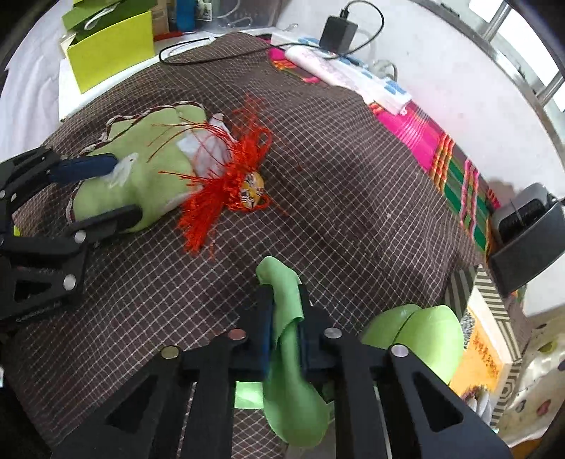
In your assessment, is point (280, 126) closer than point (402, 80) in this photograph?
Yes

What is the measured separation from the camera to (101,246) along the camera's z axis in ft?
0.386

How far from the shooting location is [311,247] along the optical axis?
0.147 metres

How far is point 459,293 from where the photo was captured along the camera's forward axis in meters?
0.131

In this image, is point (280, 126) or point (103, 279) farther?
point (280, 126)

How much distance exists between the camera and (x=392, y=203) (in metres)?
0.173

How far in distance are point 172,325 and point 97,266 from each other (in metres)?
0.072

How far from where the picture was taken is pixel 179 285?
12.3 centimetres

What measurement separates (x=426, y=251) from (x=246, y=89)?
236 mm

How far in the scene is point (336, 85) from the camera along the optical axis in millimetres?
216

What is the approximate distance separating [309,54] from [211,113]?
0.633ft

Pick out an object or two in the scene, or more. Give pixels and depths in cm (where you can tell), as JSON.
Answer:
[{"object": "plain green cloth", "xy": [287, 353], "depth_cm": 7.9}, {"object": "book", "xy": [480, 360]}]

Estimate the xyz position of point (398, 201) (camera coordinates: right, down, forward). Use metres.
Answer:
(0.107, -0.033, 0.176)

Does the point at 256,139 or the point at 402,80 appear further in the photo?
the point at 402,80

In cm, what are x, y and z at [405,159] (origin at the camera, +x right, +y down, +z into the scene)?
(13.5, -8.4, 19.6)

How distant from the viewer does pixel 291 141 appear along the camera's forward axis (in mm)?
170

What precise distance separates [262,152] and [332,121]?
87mm

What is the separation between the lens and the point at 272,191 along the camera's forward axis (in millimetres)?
155
